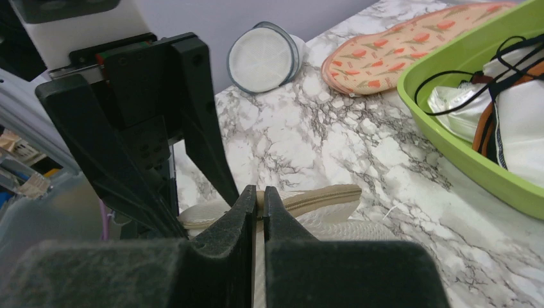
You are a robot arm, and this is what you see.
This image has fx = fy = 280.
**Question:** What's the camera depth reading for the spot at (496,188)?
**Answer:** 29.0 centimeters

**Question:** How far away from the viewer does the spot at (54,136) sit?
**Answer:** 66.9 centimeters

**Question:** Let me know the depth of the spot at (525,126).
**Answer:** 29.1 centimeters

